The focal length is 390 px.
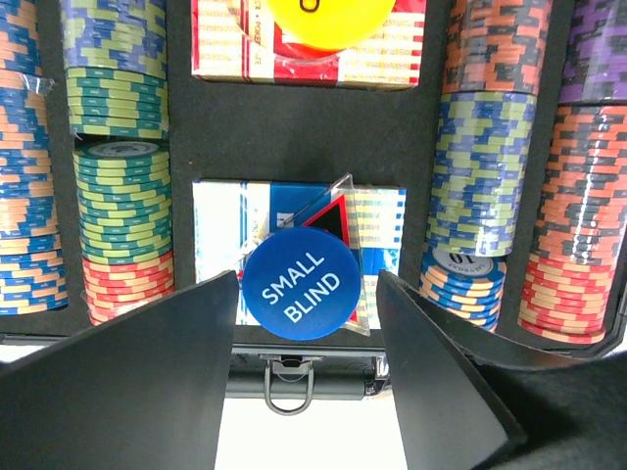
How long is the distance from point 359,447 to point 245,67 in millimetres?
251

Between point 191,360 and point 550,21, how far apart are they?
184mm

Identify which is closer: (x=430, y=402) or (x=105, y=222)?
(x=430, y=402)

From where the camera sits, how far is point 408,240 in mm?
175

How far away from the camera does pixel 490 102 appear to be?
0.483ft

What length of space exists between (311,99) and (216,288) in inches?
3.51

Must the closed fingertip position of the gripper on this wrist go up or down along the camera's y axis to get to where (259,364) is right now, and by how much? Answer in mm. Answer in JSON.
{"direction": "down", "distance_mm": 60}

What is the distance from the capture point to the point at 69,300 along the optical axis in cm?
18.0

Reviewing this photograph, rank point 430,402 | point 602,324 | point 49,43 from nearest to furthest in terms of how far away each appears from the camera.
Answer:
point 430,402 < point 49,43 < point 602,324

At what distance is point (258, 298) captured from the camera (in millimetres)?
157

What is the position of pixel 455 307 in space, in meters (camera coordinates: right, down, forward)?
(0.064, 0.032, 0.170)

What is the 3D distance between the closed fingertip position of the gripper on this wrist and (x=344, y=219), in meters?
0.030

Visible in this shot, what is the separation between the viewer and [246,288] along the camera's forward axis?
6.16 inches

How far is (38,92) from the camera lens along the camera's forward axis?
0.154 m

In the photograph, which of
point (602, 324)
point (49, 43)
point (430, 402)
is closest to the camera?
point (430, 402)

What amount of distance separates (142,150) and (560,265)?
0.187 metres

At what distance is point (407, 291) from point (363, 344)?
7.9 cm

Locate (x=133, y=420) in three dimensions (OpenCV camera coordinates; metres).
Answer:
(-0.030, 0.031, 0.063)

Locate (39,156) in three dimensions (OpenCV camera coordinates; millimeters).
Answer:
(-114, -34, 159)

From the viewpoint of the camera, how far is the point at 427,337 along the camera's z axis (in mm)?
85

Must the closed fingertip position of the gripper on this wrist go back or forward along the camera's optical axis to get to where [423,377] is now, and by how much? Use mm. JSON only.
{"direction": "back", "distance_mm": 61}

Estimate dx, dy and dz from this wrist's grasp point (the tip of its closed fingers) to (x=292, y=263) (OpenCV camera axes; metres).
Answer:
(-0.006, -0.007, 0.005)

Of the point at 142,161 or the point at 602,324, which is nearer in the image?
the point at 142,161

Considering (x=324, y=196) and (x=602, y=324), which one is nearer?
(x=324, y=196)

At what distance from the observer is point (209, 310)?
0.105 m

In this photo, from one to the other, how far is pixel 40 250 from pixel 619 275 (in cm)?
26.9

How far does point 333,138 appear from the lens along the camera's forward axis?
16.4cm
